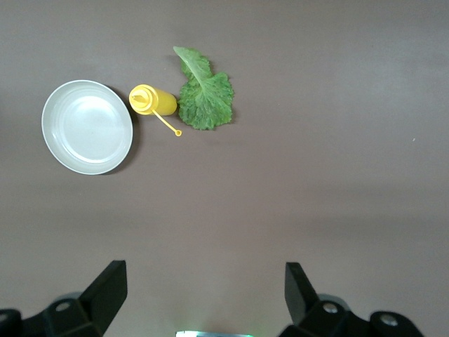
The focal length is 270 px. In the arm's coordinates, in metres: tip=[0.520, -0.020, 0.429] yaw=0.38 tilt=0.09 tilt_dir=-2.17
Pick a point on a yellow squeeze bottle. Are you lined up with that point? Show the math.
Yellow squeeze bottle: at (149, 100)
Going straight down, the gripper lands at: (233, 164)
Error right in the image ~ -0.128 m
Error up in the image ~ 0.125 m
Image right, in the arm's axes = (cos(yaw), sin(yaw)) = (cos(0.38), sin(0.38)) = (0.929, 0.371)
Image up, in the arm's axes = (-sin(yaw), cos(yaw)) = (-0.371, 0.929)
Move = error right * image right + error up * image up = -0.128 * (0.929, 0.371) + 0.125 * (-0.371, 0.929) = (-0.165, 0.069) m
New position = tip + move = (0.520, -0.020) + (-0.165, 0.069) = (0.355, 0.049) m
Distance to move = sqrt((-0.165)**2 + 0.069**2) = 0.179 m
Lined up (within 0.02 m)? 0.179 >= 0.02, so no
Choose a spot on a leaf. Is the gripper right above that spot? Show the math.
Leaf: at (206, 96)
Going straight down, the gripper lands at: (233, 164)
Error right in the image ~ -0.053 m
Error up in the image ~ 0.142 m
Image right, in the arm's axes = (cos(yaw), sin(yaw)) = (cos(0.38), sin(0.38)) = (0.929, 0.371)
Image up, in the arm's axes = (-sin(yaw), cos(yaw)) = (-0.371, 0.929)
Move = error right * image right + error up * image up = -0.053 * (0.929, 0.371) + 0.142 * (-0.371, 0.929) = (-0.102, 0.112) m
New position = tip + move = (0.520, -0.020) + (-0.102, 0.112) = (0.418, 0.092) m
Distance to move = sqrt((-0.102)**2 + 0.112**2) = 0.151 m
Lined up (within 0.02 m)? 0.151 >= 0.02, so no
